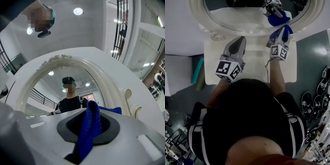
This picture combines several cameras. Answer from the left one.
Query: Point column 95, row 45 vs point column 132, row 60: how much deeper into the scene is the first (m)? Format: JSON
Result: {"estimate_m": 1.85}
Query: What distance is point column 106, row 47 from the camera at (m)? Format: JSON
Result: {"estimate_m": 3.27}
Query: For this image, is point column 64, row 64 less than 0.2 m away from the camera? Format: JSON
Result: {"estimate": false}
